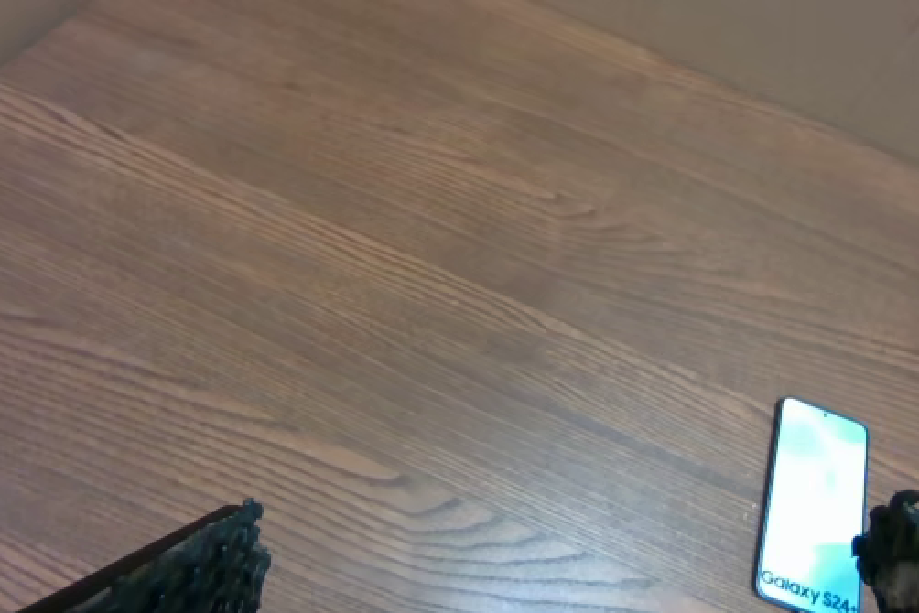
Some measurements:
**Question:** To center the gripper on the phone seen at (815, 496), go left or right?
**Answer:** Right.

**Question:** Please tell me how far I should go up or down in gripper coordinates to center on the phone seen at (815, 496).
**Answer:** Down by 235 mm.

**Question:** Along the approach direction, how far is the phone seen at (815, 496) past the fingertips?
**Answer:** 273 mm.

